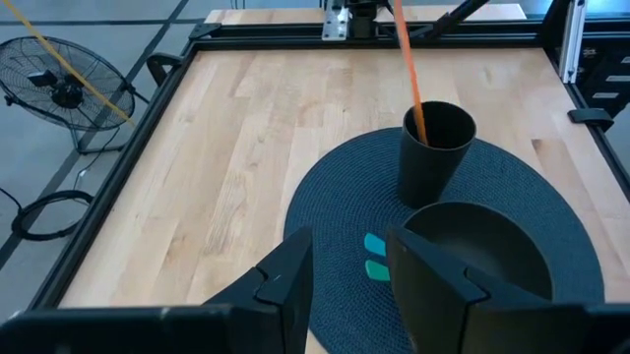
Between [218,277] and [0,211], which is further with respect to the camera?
[0,211]

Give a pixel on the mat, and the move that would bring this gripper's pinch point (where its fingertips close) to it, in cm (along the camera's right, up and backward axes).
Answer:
(350, 265), offset (3.1, -8.7, -28.6)

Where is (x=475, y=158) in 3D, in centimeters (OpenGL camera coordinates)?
(23.7, 3.2, -47.5)

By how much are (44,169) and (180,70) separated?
1.65 m

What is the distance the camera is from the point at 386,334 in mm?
347

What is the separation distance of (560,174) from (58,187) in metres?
2.09

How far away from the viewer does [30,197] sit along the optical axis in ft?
5.35

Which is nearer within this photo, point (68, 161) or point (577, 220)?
point (577, 220)

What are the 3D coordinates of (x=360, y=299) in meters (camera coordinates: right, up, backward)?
(0.050, -0.139, -0.371)

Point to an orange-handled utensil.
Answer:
[409,63]

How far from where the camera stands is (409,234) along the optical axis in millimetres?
96

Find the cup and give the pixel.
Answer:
[436,147]

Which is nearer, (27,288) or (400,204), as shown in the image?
(400,204)

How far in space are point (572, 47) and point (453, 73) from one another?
0.669ft

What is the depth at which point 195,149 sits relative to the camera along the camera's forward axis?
53.3 centimetres

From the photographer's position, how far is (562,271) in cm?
36.9

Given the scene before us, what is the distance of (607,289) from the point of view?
14.08 inches

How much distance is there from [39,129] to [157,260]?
86.03 inches

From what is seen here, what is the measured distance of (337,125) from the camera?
21.37 inches

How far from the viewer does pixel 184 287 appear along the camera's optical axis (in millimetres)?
396
